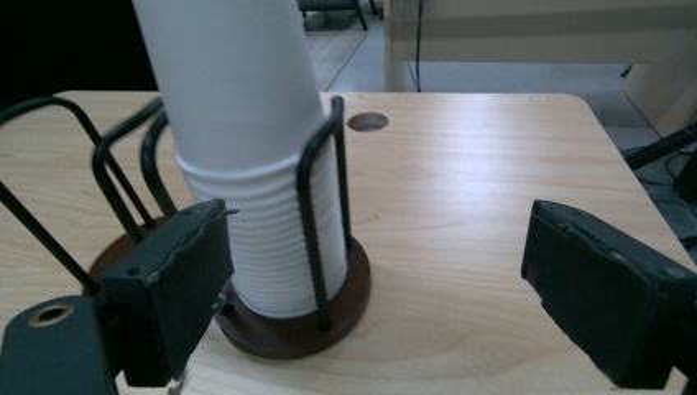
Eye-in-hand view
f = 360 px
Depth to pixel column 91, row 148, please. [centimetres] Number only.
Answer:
44.1
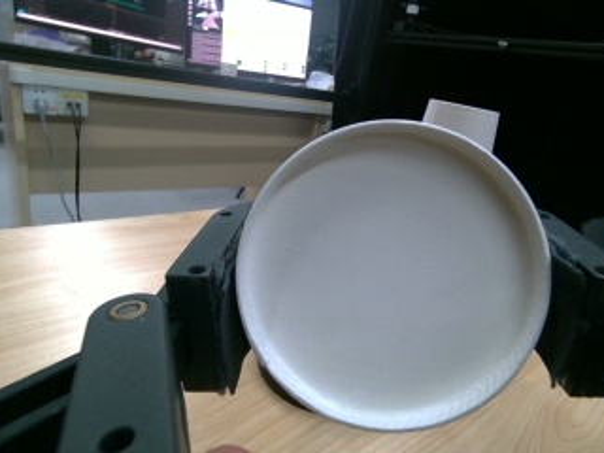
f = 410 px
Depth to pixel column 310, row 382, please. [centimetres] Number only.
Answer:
8.3
